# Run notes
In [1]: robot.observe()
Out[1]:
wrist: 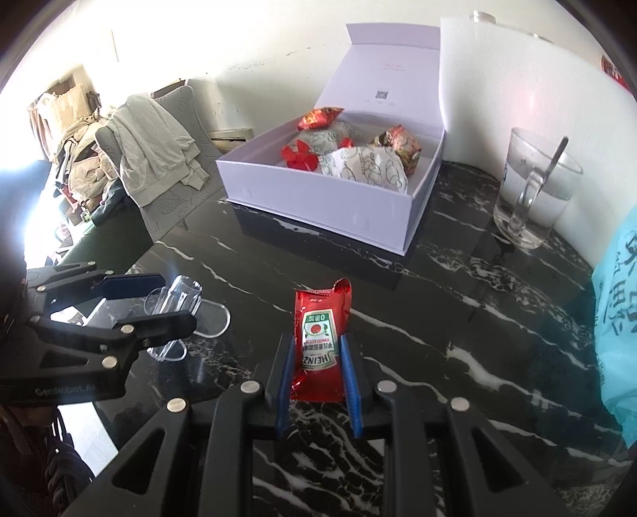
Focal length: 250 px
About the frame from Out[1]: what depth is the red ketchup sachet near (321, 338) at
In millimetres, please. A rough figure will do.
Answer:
124
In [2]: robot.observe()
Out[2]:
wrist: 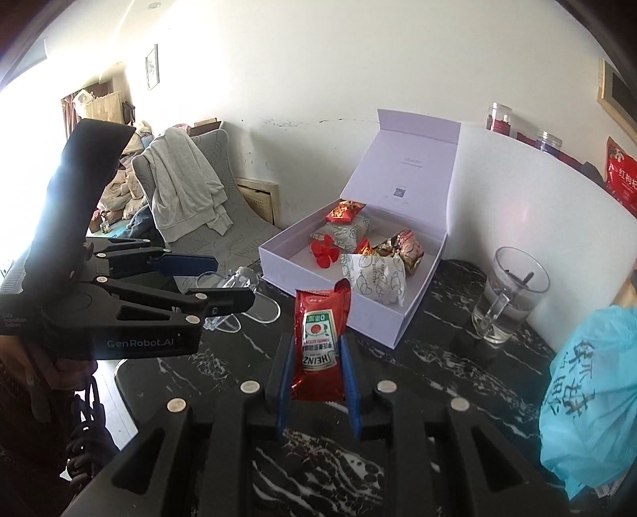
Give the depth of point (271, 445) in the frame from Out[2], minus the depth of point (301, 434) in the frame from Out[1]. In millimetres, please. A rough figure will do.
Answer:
69
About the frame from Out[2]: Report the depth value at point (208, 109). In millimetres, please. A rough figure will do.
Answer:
983
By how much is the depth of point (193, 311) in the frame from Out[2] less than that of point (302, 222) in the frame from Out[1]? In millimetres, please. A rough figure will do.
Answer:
126
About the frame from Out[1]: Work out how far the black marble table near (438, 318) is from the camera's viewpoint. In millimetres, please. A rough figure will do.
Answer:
164
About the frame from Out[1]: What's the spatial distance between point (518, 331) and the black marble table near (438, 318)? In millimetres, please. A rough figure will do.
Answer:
77
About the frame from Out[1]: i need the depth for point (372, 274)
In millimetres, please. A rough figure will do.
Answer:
197
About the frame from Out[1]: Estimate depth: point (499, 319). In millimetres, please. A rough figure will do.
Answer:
155
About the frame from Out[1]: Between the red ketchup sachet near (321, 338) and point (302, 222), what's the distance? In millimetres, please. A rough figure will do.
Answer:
152
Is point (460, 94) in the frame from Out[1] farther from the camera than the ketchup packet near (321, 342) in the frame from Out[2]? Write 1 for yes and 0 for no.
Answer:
1
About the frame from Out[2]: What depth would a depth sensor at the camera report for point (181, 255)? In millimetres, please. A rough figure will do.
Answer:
173
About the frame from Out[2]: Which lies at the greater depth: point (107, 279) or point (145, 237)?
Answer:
point (145, 237)
